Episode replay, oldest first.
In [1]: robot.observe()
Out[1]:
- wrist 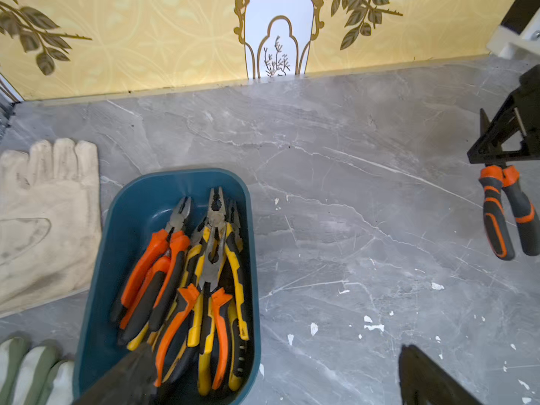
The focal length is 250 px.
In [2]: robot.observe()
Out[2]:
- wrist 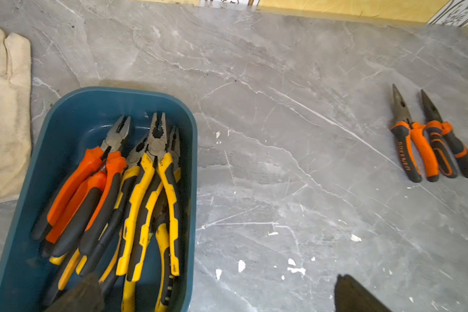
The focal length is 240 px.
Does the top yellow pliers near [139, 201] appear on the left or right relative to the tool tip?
left

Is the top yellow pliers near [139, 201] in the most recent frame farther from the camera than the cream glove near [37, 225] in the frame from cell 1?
no

